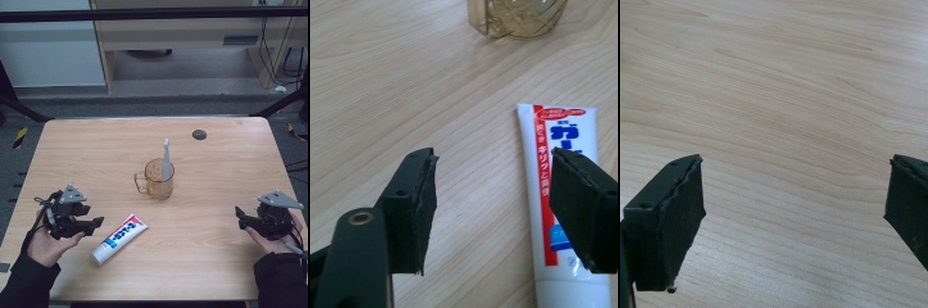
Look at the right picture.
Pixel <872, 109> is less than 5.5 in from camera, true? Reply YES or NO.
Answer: NO
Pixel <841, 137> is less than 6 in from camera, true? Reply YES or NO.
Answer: NO
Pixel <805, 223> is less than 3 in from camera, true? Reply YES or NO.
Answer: NO
